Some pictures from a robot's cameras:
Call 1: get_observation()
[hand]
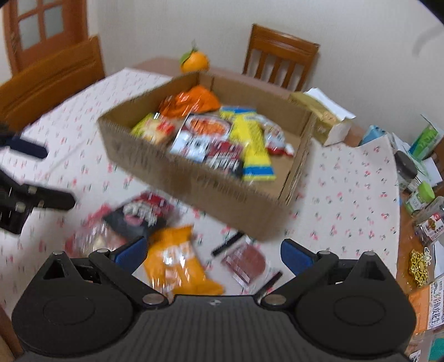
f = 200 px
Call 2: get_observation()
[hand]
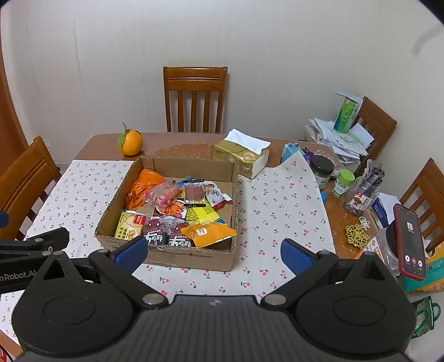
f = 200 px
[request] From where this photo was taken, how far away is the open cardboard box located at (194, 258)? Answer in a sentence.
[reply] The range from the camera to the open cardboard box located at (194, 258) is 33 cm.
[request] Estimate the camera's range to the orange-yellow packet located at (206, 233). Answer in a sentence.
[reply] The distance between the lens and the orange-yellow packet located at (206, 233) is 33 cm.
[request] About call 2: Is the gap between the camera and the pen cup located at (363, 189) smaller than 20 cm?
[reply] no
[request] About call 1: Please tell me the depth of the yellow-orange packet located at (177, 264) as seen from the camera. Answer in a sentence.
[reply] Measured from the camera, the yellow-orange packet located at (177, 264) is 18 cm away.
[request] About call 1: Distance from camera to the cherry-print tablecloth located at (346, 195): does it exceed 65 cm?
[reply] no
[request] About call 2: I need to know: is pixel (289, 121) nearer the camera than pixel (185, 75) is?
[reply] no
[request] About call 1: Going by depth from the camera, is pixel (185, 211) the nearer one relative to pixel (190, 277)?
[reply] no
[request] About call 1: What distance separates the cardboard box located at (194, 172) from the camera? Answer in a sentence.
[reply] The camera is separated from the cardboard box located at (194, 172) by 20 cm.
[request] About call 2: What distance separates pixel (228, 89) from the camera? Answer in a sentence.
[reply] Relative to the camera, pixel (228, 89) sits at a depth of 120 cm.
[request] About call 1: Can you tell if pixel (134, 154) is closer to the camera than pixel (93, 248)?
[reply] no
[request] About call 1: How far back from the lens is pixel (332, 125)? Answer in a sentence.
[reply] Seen from the camera, pixel (332, 125) lies at a depth of 34 cm.
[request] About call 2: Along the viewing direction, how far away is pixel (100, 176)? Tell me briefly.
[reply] Along the camera's viewing axis, pixel (100, 176) is 54 cm out.
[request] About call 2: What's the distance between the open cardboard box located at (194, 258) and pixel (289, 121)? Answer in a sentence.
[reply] A straight line from the open cardboard box located at (194, 258) to pixel (289, 121) would be 128 cm long.
